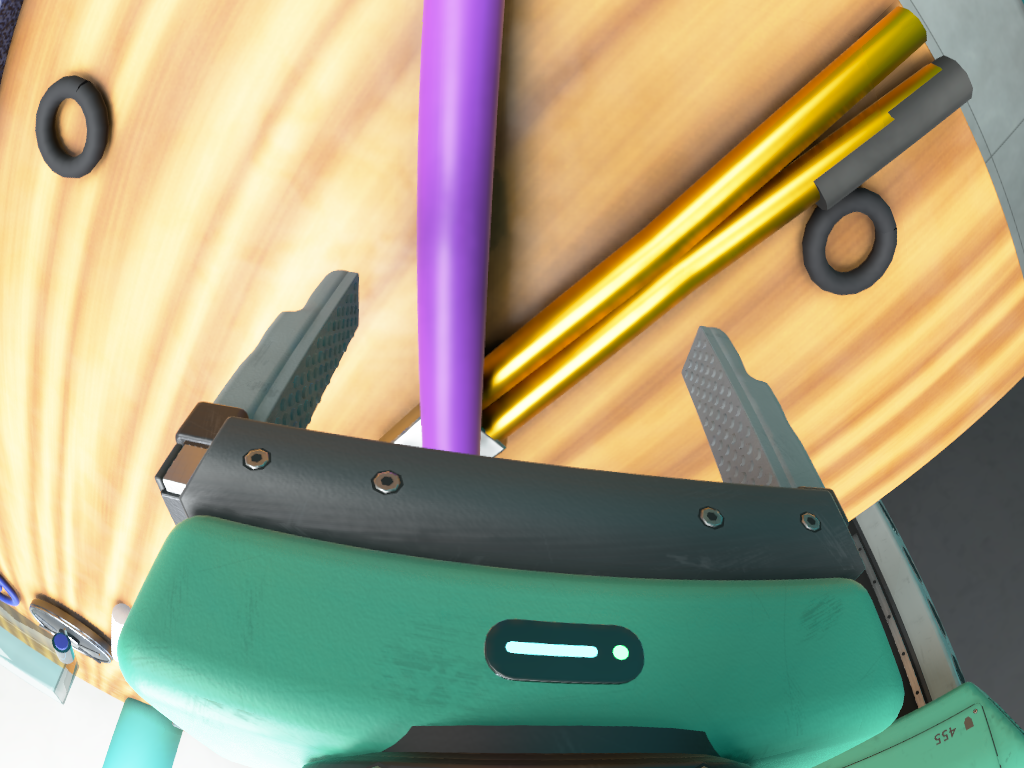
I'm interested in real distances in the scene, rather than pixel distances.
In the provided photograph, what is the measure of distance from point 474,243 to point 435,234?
14mm

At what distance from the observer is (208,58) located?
0.16 m

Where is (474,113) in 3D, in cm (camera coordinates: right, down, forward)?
(-1.2, -8.9, 15.3)

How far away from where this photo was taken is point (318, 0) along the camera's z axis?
0.501 feet

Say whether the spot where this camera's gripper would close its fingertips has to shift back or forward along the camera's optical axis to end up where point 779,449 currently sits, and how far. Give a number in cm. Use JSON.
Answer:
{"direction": "back", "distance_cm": 5.1}

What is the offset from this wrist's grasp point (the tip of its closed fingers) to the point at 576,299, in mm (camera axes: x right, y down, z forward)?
(22, -16, 50)

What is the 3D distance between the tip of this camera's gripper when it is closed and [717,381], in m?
0.06

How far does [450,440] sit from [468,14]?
168mm

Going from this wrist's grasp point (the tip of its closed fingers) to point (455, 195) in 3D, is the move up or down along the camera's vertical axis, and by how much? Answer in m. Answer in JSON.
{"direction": "up", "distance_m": 0.045}

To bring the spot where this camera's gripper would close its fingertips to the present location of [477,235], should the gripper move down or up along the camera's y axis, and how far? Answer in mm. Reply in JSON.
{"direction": "up", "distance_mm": 34}

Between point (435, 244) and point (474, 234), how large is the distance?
0.56 inches

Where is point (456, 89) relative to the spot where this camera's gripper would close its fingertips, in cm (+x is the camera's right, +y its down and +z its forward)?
(-2.4, -7.6, -1.7)

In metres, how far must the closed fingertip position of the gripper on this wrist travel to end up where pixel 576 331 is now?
0.06

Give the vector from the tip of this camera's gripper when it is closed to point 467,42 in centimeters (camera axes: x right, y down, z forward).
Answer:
(-2.0, -9.0, -2.5)

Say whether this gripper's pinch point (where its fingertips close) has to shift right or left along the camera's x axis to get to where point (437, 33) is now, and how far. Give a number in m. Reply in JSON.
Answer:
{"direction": "left", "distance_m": 0.030}

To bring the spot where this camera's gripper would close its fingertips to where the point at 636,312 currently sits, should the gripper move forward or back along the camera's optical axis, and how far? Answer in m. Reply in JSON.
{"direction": "forward", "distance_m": 0.049}

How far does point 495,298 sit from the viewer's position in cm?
23.3

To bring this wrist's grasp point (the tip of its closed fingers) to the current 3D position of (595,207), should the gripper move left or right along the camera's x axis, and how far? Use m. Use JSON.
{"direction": "right", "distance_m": 0.030}

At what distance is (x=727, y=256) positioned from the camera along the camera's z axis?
0.19 meters

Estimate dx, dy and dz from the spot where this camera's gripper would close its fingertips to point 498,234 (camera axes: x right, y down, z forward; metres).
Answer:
(-0.011, -0.045, 0.051)
